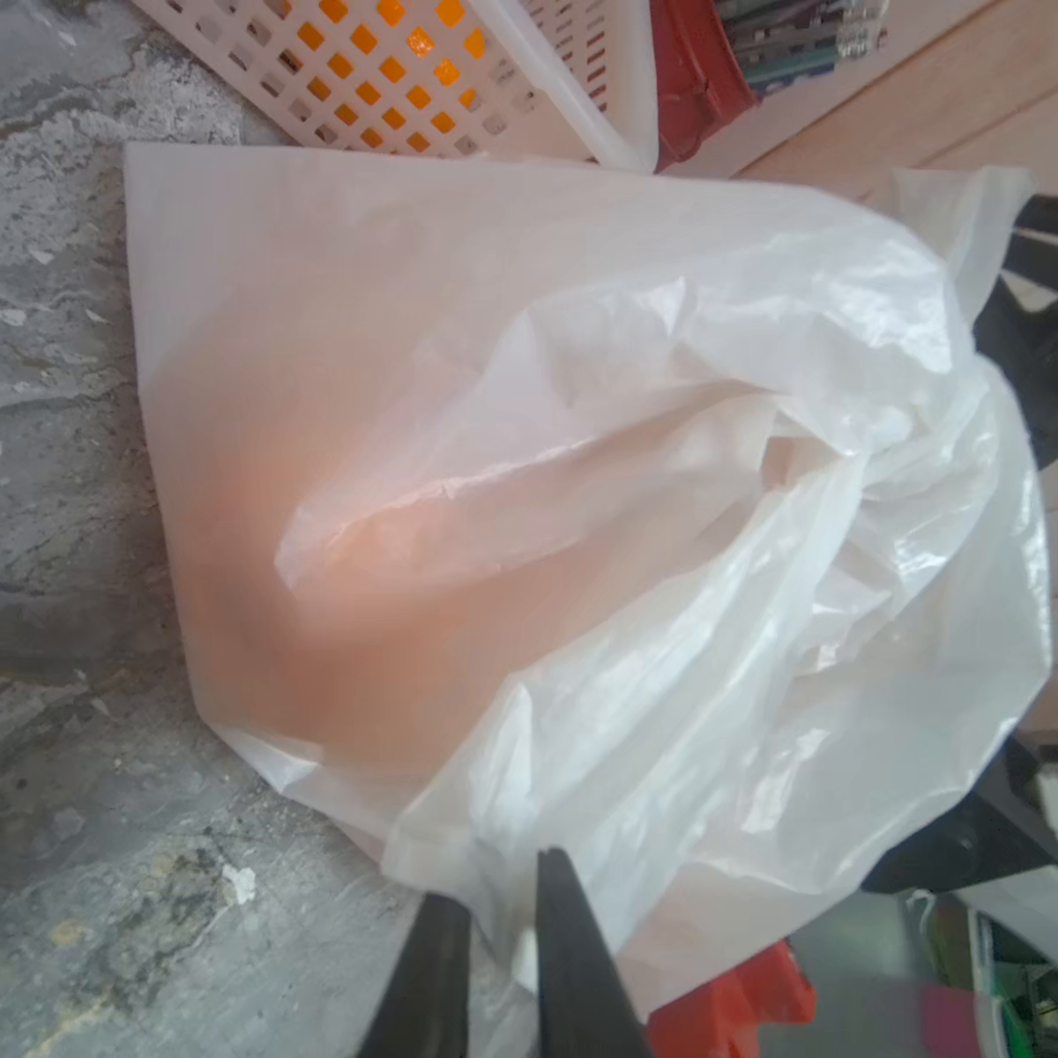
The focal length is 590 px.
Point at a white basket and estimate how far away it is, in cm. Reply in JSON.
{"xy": [420, 75], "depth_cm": 16.9}
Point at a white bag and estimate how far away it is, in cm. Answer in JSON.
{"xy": [591, 450], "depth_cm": 10.2}
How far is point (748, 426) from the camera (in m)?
0.097
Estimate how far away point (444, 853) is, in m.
0.087
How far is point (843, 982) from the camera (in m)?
0.437
